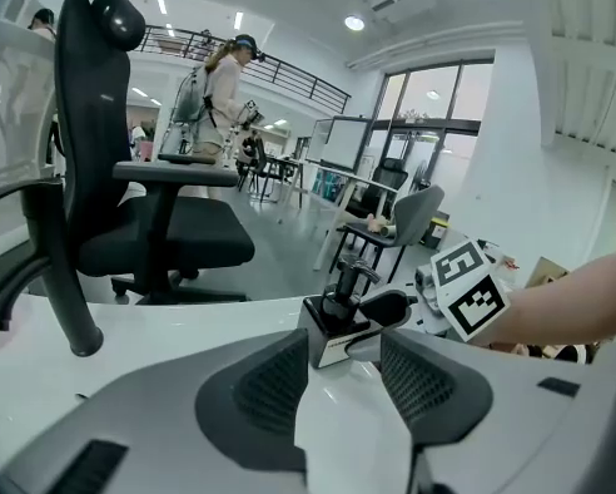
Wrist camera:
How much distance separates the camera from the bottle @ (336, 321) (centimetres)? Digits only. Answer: 21.0
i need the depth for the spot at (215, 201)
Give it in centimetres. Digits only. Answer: 82.8
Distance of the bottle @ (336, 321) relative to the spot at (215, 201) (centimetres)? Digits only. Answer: 81.9
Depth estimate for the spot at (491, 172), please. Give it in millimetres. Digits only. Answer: 2081
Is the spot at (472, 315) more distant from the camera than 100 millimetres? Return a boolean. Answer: true
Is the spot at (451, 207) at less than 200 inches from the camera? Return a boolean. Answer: true
